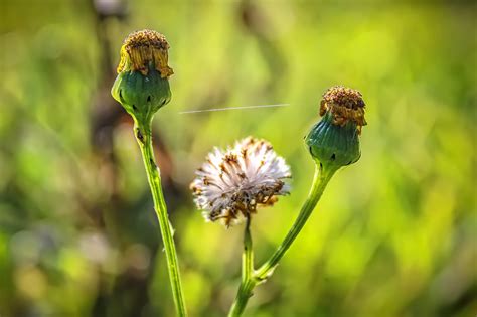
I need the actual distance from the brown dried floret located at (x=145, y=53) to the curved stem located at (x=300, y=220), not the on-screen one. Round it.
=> 0.03 m
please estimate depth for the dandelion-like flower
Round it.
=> 0.16 m
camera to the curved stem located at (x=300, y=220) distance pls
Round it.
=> 0.15 m
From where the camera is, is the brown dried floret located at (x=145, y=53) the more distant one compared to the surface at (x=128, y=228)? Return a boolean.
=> false
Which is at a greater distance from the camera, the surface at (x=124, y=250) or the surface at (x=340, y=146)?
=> the surface at (x=124, y=250)
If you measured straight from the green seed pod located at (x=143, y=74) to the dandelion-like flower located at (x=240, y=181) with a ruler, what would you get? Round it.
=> 0.02 m
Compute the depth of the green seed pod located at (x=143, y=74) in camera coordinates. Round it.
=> 0.15 m
